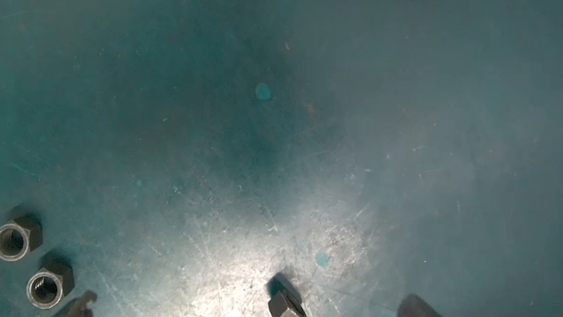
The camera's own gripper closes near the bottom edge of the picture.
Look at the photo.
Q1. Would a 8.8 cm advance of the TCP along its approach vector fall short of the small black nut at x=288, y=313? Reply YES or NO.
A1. NO

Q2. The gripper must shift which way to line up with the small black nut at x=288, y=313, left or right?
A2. right

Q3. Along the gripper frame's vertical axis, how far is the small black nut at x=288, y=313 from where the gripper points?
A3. down 7.2 cm

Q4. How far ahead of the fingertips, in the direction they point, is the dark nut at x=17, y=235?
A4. around 8.2 cm

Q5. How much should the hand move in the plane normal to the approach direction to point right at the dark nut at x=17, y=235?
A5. left 13.4 cm, down 4.7 cm

